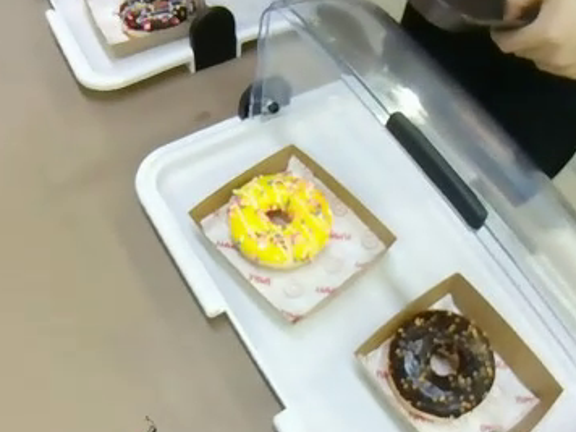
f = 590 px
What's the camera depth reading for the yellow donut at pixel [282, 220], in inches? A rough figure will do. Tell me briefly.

Maybe 21 inches.

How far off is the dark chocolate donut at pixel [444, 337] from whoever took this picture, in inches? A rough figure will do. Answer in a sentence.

The dark chocolate donut at pixel [444, 337] sits about 19 inches away.

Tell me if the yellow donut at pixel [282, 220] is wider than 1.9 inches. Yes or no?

Yes.

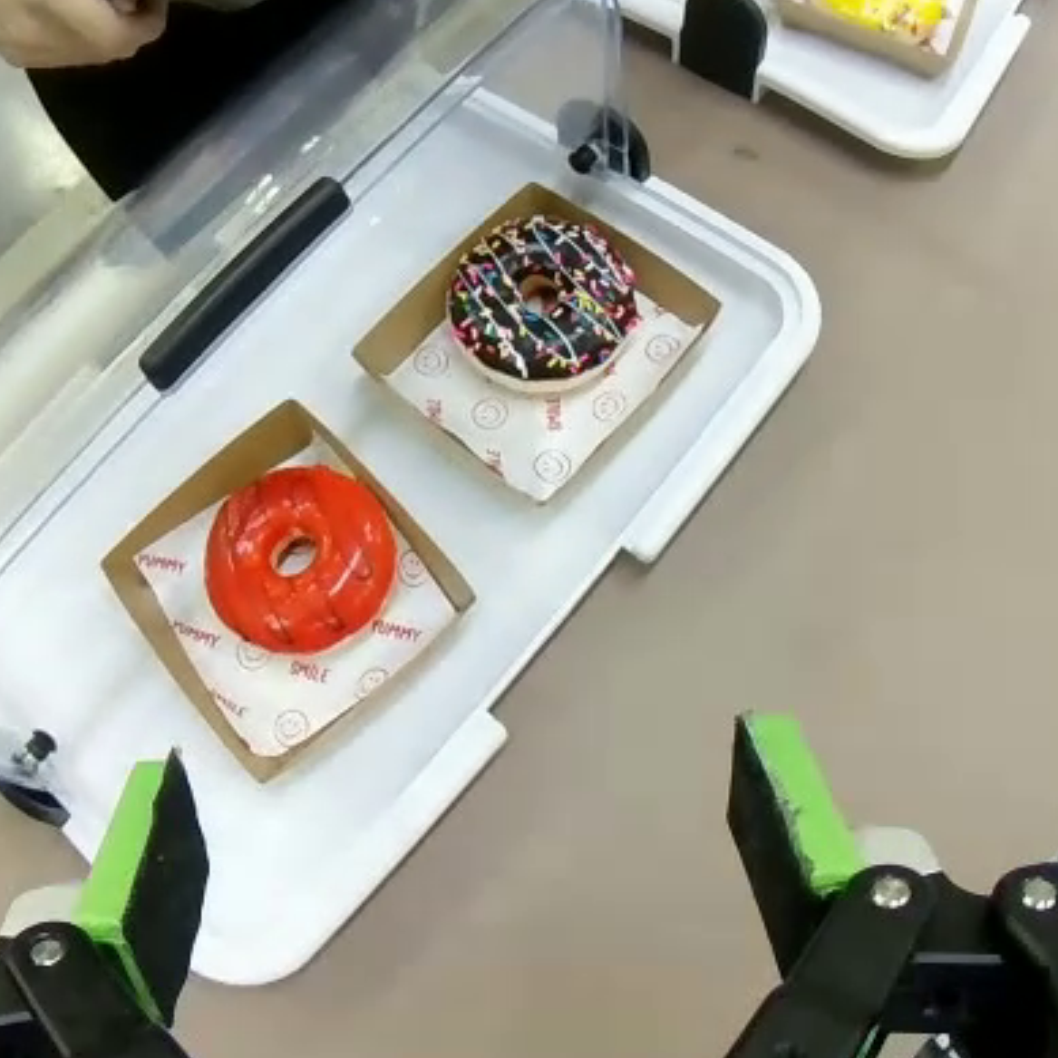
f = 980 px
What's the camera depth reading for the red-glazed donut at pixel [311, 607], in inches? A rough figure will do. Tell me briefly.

Maybe 17 inches.

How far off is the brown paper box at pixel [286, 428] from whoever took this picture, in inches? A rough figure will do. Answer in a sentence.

The brown paper box at pixel [286, 428] sits about 19 inches away.

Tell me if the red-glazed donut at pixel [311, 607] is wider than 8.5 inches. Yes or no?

No.

